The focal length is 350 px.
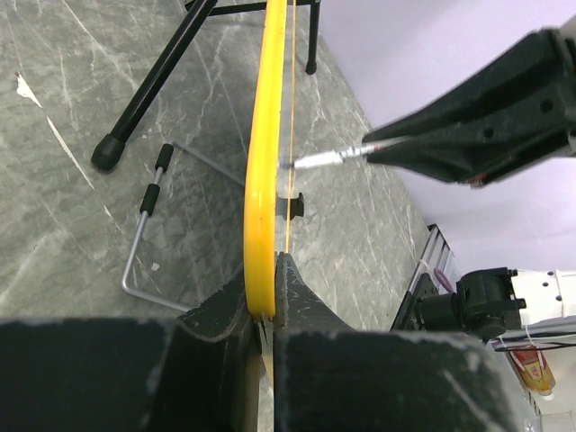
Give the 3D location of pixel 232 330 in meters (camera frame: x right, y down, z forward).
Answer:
(-0.011, 0.022, 0.069)

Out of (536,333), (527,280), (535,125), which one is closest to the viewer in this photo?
(535,125)

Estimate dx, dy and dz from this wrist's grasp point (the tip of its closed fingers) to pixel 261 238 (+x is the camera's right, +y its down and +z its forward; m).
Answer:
(0.000, -0.013, -0.072)

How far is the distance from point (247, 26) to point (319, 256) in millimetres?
356

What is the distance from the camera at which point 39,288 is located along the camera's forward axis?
0.727 ft

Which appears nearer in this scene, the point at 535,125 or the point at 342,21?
the point at 535,125

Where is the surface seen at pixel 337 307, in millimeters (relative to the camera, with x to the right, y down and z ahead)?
(63, 110, 436)

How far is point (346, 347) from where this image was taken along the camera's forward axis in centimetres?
3.3

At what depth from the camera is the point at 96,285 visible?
24.6 cm

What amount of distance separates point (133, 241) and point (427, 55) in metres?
0.654

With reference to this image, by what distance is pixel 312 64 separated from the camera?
0.592 metres

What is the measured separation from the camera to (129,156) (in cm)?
30.1

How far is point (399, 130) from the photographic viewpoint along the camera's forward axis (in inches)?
9.96

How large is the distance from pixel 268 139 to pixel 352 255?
1.436 feet

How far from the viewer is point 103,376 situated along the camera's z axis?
0.102ft

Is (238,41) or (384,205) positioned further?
(384,205)

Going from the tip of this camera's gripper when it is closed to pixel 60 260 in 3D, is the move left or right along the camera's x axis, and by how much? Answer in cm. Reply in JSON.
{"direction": "left", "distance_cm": 14.7}

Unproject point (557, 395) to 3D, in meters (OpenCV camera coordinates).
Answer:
(0.659, 0.431, 0.849)

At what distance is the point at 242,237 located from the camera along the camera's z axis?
0.362 metres

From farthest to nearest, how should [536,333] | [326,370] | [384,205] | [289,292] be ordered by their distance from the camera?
[536,333], [384,205], [289,292], [326,370]

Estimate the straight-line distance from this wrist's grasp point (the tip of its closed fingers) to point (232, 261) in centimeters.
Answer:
19.9

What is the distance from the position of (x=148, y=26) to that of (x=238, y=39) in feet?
0.489

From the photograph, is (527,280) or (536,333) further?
(536,333)

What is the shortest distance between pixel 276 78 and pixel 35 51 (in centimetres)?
28.4

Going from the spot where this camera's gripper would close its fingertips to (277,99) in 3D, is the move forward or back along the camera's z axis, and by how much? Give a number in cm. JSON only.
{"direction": "back", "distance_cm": 6.3}

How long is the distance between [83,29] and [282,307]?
34.6cm

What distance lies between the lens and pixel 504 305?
460 millimetres
